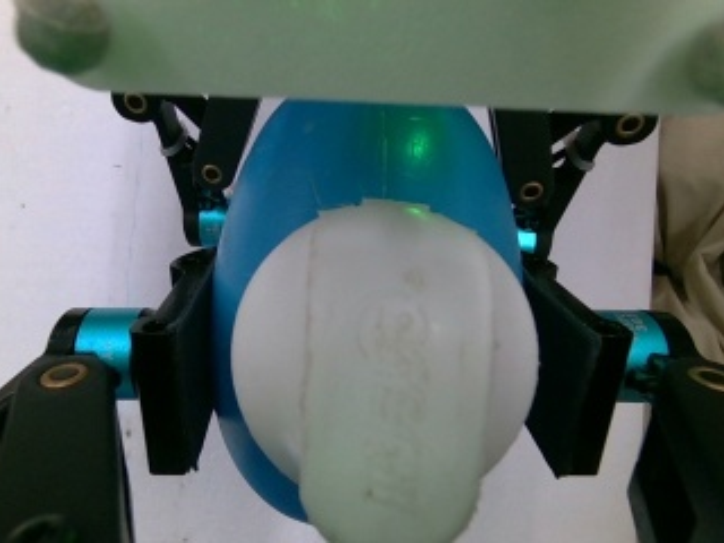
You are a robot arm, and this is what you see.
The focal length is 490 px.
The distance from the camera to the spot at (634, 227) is 294mm.
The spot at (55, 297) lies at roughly 269mm from the camera.
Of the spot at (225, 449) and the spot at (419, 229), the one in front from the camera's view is the spot at (419, 229).
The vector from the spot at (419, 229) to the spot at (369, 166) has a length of 16mm.
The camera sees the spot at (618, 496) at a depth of 292mm.
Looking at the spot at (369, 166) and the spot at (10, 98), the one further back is the spot at (10, 98).
